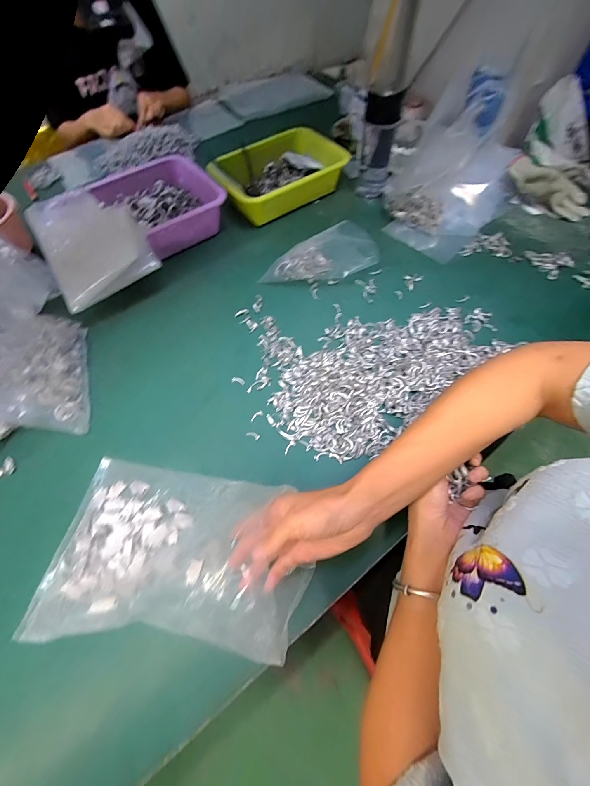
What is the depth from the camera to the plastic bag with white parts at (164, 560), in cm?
31.8
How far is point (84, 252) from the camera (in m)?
0.50
